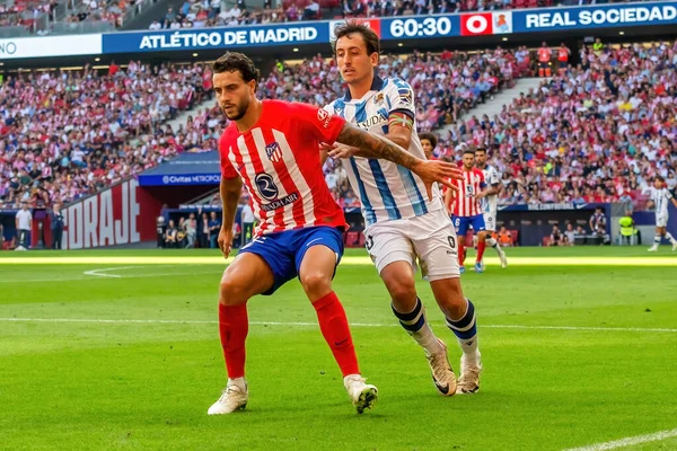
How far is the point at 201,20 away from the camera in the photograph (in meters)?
58.2

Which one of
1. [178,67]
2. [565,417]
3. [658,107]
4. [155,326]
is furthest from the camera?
[178,67]

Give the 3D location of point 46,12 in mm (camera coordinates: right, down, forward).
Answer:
(-14269, -10405, 61406)

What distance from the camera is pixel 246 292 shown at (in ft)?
24.3

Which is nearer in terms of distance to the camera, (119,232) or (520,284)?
(520,284)

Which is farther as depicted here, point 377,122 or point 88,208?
point 88,208

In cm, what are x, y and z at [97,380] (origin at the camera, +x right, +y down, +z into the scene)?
(-169, 109, 880)

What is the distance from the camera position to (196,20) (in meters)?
58.4

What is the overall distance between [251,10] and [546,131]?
18472 mm

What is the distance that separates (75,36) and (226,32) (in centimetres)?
794

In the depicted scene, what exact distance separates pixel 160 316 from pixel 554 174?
29.9 meters

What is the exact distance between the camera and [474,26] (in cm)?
5188

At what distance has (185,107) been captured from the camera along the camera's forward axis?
5641 cm

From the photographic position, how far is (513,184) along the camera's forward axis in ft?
140

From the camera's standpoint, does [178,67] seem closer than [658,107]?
No

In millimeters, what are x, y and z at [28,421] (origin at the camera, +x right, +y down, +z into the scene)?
(-1703, 1077, 6902)

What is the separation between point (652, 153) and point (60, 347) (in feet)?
110

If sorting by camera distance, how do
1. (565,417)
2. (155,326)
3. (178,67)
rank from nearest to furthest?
(565,417)
(155,326)
(178,67)

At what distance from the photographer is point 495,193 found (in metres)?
24.4

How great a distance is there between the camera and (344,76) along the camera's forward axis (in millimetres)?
8172

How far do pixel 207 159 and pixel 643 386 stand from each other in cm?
4335

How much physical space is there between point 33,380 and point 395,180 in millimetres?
2943

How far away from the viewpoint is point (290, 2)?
5762cm
